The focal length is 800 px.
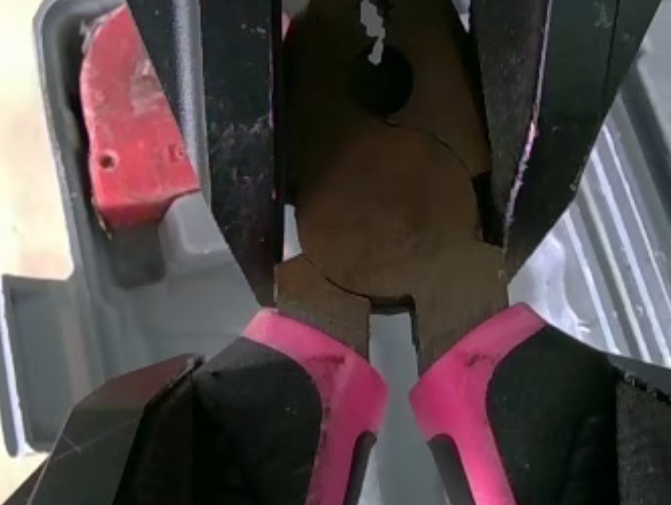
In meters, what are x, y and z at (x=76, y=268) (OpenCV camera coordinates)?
(-0.060, 0.004, 0.185)

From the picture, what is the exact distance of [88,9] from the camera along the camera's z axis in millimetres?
209

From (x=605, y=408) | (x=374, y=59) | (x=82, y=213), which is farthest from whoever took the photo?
(x=82, y=213)

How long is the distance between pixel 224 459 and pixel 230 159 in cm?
3.2

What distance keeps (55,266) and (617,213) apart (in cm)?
14.0

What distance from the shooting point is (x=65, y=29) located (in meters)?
0.208

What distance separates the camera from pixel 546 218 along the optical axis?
0.307ft

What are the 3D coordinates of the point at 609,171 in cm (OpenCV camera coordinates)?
(6.6, -1.9, 19.5)

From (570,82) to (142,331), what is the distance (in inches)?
5.31

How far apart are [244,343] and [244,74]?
0.094ft

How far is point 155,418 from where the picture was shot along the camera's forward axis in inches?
3.18

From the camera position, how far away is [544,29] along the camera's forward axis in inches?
3.20

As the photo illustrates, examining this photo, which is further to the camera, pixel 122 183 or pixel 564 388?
pixel 122 183

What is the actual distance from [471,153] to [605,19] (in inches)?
0.85

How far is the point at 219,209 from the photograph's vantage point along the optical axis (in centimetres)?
9.0

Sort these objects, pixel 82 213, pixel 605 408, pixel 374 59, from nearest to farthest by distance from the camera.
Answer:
pixel 605 408, pixel 374 59, pixel 82 213

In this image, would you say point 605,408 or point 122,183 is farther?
point 122,183

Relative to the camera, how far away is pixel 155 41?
0.272ft

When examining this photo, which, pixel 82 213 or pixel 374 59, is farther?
pixel 82 213

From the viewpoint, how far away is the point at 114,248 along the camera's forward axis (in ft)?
0.652

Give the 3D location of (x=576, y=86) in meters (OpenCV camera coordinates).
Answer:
(0.025, -0.017, 0.084)

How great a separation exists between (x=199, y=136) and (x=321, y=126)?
0.74 inches

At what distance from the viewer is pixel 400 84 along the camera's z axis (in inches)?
3.98
